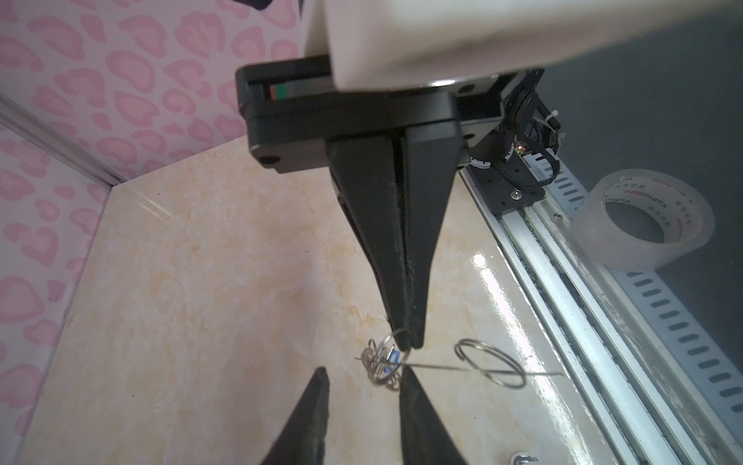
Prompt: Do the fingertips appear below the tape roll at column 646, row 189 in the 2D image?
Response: yes

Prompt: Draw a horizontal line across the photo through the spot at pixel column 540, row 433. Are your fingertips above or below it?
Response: above

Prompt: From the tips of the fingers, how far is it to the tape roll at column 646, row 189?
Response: 0.396 m

